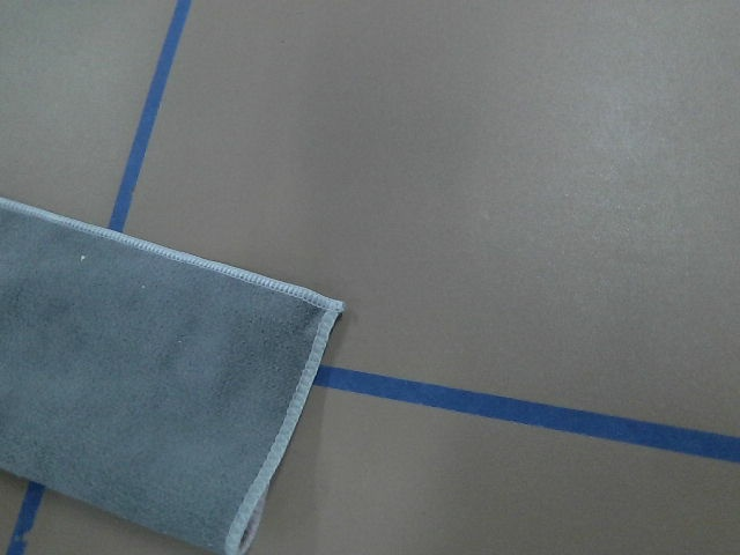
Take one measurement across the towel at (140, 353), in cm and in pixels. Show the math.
Physical span ≈ 13.1 cm
Opposite edges: (95, 505), (172, 250)
Apparent span = √((172 − 95)² + (505 − 250)²) = 266 px
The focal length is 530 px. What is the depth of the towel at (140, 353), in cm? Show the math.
Distance = focal length × physical span / apparent span = 530 × 13.1 / 266 = 26.1 cm
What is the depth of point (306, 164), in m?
0.290
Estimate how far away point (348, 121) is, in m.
0.293
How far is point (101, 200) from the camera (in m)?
0.312
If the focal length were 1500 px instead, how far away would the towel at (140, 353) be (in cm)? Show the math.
Distance = focal length × physical span / apparent span = 1500 × 13.1 / 266 = 73.9 cm
